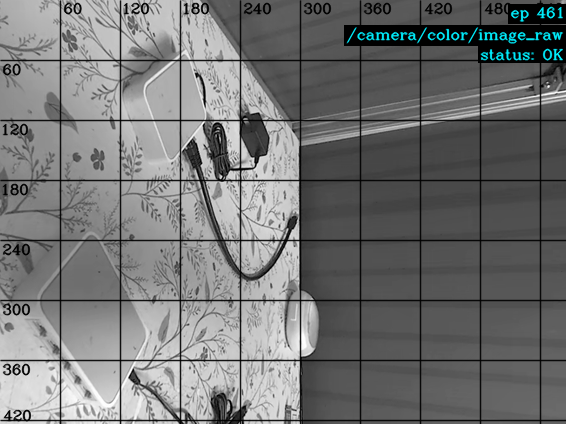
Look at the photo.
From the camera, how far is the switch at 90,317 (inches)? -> 10.1 inches
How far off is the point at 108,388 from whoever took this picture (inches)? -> 10.6 inches
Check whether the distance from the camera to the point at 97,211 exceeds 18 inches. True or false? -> false
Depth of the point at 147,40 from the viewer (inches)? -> 15.3 inches
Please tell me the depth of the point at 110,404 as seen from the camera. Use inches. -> 10.5 inches
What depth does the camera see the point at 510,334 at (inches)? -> 30.9 inches
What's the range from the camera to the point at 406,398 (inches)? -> 31.7 inches
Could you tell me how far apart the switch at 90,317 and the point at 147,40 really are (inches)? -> 10.0 inches
